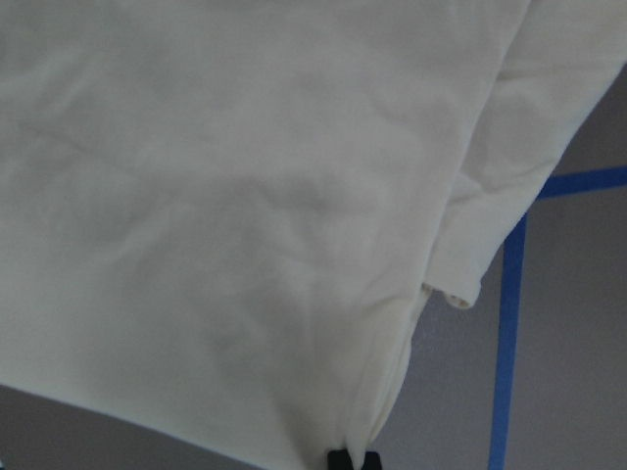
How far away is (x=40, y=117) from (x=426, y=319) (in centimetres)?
19.2

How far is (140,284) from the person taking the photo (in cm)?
18.6

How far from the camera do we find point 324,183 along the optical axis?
18.1 cm

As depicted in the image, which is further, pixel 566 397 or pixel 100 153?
pixel 566 397

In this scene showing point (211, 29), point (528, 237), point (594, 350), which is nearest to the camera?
point (211, 29)

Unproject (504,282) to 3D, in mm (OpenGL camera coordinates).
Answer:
(94, -24, -225)

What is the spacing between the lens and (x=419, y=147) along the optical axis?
7.21 inches

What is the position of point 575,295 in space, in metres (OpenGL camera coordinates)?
(0.134, -0.032, -0.233)

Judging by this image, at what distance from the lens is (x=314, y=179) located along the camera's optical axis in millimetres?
181

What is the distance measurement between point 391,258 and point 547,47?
0.349 ft

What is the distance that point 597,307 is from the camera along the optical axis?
9.37 inches

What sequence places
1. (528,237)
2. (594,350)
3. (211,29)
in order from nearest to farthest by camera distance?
(211,29), (528,237), (594,350)

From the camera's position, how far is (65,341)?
18.7 centimetres

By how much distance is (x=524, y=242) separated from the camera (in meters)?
0.218

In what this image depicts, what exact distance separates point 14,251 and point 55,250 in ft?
0.054

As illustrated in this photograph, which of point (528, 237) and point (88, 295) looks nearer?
point (88, 295)

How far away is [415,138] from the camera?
0.184m

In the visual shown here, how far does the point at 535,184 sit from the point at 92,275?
185mm

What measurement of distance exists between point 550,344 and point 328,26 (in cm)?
19.7

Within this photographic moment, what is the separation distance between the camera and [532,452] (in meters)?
0.272

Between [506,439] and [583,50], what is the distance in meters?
0.212

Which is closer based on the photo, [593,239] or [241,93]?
[241,93]

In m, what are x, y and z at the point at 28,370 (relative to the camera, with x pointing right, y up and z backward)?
(-0.118, -0.057, -0.186)
